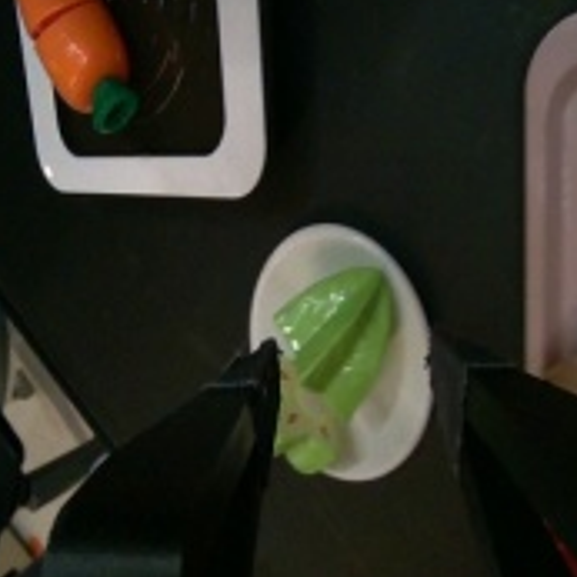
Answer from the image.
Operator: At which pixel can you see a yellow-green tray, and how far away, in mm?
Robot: I don't see any yellow-green tray in this image.
Operator: Locate the starfruit and estimate the distance from the camera (mm).
Robot: (328, 351), 219 millimetres
Operator: What's the z-distance of the point at (48, 198) from the camera? (Unit: mm)
Robot: Approx. 355 millimetres.
Operator: Distance of the carrot from the lens? (Unit: mm)
Robot: Approx. 231 millimetres.
